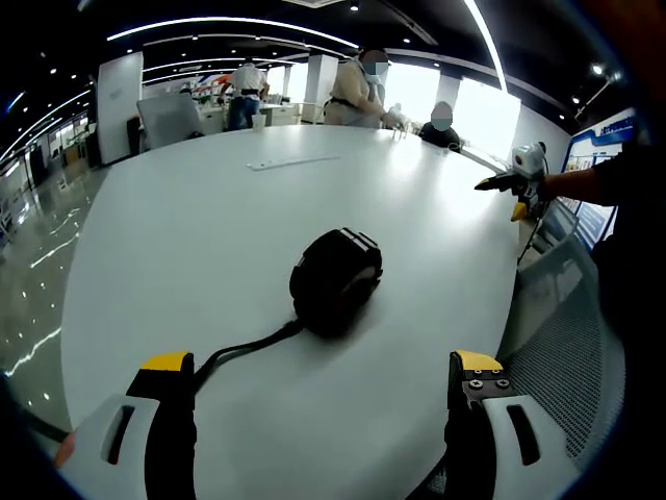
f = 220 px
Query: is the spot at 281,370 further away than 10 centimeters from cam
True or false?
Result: True
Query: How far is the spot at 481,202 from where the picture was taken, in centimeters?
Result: I'd estimate 63.4 centimeters.
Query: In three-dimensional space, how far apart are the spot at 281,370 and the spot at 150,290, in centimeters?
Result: I'd say 18.7 centimeters.
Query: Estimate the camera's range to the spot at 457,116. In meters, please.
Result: I'd estimate 3.421 meters.
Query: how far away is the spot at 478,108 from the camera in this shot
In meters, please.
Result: 3.008 meters or so.
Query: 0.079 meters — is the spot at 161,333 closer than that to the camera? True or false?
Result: False
